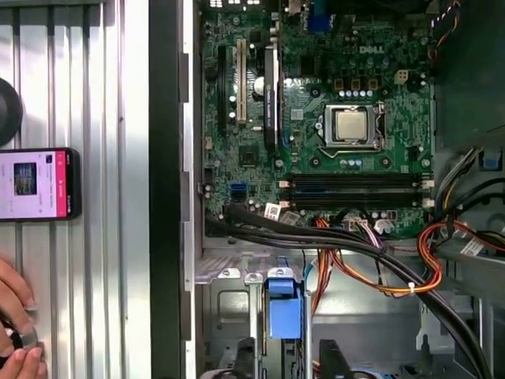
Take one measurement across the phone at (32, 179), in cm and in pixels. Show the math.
True size ≈ 7.7 cm
Edge pixels: (32, 149), (34, 219)
Size in the image = sqrt((34 - 32)^2 + (219 - 149)^2) = 70 px
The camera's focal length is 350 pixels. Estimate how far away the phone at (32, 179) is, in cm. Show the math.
Distance from the camera = focal length * true size / size in the image = 350 * 7.7 / 70 = 38.5 cm
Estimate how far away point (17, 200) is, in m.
0.378
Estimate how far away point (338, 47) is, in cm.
37.2
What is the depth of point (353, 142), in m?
0.367
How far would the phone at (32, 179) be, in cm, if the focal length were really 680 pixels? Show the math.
Distance from the camera = focal length * true size / size in the image = 680 * 7.7 / 70 = 74.8 cm
